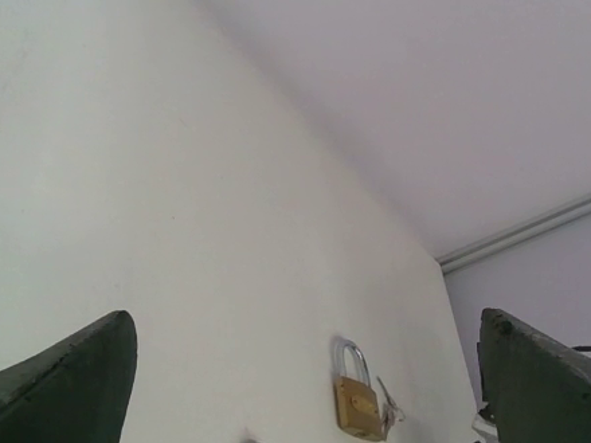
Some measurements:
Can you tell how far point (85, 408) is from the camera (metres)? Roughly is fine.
0.11 metres.

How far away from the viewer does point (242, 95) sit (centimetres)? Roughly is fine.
67 centimetres.

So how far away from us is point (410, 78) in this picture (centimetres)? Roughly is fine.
78 centimetres.

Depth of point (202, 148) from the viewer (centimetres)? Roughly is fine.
54 centimetres.

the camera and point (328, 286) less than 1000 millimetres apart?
Yes.

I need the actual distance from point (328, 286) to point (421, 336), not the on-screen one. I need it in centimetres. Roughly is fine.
25 centimetres.

